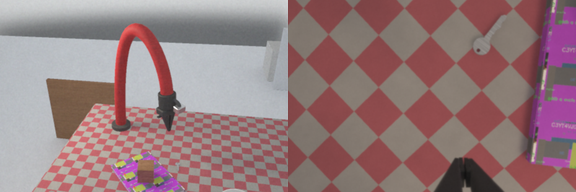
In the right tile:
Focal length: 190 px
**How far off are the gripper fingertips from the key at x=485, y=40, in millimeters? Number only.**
137

